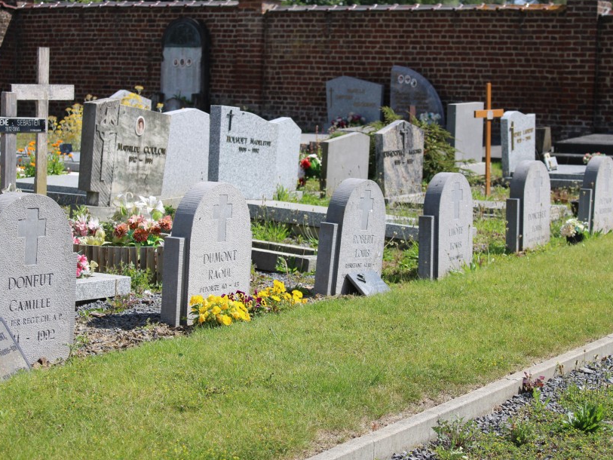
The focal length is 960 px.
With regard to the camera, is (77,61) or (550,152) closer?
(550,152)

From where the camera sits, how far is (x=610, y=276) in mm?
8376

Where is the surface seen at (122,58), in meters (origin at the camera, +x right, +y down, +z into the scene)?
(-4.79, -4.46, 25.19)

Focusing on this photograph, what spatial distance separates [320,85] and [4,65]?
349 inches

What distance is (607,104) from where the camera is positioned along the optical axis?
67.7 feet

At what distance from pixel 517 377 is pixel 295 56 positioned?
18718mm

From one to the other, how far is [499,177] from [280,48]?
9.37 meters

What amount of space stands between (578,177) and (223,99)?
11.6 meters

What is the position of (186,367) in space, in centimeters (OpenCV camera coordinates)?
(-67, 77, 538)

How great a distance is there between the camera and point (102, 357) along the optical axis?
18.8ft

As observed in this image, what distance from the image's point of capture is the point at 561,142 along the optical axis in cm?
1867

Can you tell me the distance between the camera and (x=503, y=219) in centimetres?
1176

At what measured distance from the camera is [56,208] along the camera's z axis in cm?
582

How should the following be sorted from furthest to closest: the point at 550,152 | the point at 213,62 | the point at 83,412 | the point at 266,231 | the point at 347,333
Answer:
the point at 213,62, the point at 550,152, the point at 266,231, the point at 347,333, the point at 83,412

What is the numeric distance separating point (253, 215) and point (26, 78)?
17.5m

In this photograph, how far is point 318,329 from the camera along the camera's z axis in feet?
20.9

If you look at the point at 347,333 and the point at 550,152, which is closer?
the point at 347,333

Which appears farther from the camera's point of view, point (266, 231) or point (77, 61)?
point (77, 61)

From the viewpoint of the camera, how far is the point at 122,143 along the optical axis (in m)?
10.3

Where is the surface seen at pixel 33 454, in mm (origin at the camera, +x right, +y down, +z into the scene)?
(-1156, 950, 4102)

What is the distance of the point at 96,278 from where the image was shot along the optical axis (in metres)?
7.43

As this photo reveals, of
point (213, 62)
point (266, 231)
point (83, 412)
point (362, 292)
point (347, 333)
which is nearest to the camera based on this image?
point (83, 412)

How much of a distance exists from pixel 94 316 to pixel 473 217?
6291 millimetres
